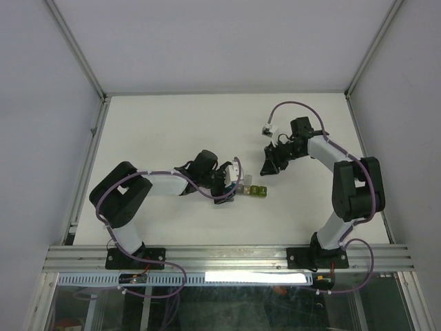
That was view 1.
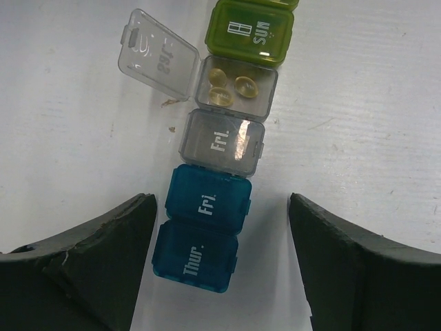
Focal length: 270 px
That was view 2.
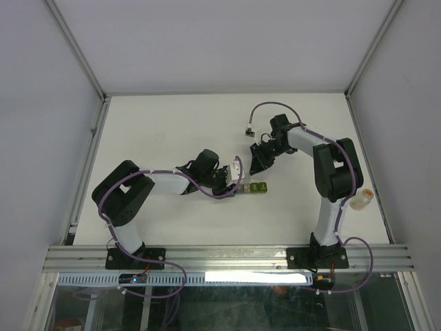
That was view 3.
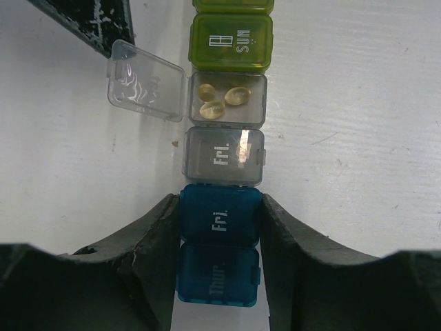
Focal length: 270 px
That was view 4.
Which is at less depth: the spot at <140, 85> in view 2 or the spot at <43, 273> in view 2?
spot at <43, 273> in view 2
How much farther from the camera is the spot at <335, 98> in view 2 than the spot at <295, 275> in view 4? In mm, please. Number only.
82
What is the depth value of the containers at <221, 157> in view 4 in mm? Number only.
131
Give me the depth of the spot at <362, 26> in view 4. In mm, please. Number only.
155
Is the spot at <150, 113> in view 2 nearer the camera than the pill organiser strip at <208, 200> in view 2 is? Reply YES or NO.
NO
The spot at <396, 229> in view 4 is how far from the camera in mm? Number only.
149
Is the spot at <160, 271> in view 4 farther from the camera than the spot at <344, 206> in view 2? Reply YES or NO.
NO
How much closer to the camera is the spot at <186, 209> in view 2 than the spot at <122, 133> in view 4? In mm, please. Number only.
26
